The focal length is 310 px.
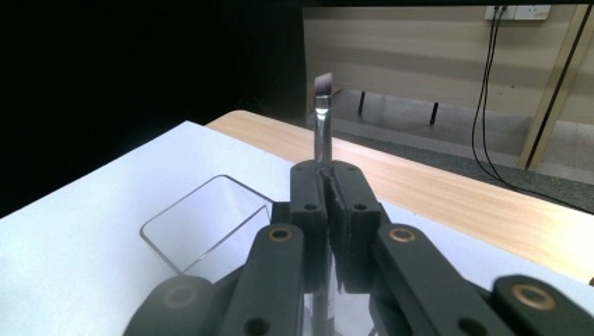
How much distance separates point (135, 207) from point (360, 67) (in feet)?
4.34

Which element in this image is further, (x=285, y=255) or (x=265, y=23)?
(x=265, y=23)

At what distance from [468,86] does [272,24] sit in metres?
0.81

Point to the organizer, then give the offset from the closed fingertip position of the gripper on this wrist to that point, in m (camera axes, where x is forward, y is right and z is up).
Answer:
(202, 216), offset (0.083, -0.069, -0.025)

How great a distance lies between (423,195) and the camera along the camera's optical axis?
0.33 meters

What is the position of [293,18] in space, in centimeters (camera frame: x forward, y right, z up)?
(112.8, -1.0, 55.2)

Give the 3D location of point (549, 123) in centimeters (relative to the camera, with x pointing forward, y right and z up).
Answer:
(112.7, 94.7, 16.2)

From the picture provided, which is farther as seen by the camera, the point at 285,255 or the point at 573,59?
the point at 573,59

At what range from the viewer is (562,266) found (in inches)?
9.55

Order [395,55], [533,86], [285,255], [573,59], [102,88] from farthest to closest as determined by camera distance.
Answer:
[395,55] > [533,86] > [573,59] > [102,88] > [285,255]

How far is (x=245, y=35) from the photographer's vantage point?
3.736 feet

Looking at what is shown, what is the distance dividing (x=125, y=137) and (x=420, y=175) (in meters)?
0.86

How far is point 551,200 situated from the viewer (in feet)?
3.73

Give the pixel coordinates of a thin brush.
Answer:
[322,132]

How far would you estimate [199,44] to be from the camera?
106.4 cm

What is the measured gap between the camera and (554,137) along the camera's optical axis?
141.0 cm

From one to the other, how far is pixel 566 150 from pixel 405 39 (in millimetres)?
873

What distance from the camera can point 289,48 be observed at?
1.19m

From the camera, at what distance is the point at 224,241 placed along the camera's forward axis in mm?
162
